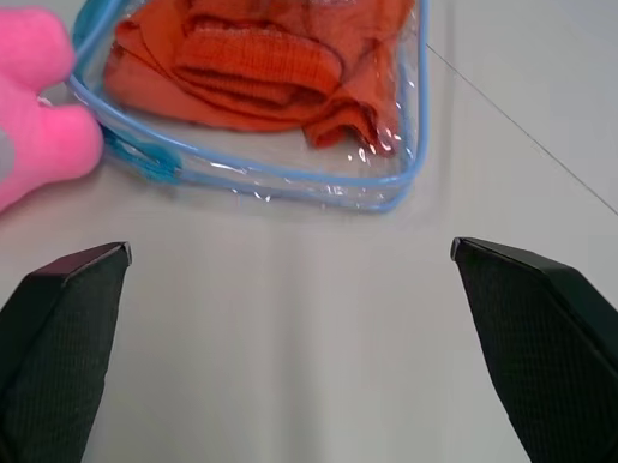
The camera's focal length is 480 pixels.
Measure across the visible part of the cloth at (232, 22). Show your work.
Real span ≈ 15.5 cm
Endpoints: (139, 10), (395, 43)
Span in pixels = √((395 − 139)² + (43 − 10)²) = 258 px
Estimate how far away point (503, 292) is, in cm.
8.4
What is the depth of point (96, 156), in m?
0.22
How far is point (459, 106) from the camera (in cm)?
31.4
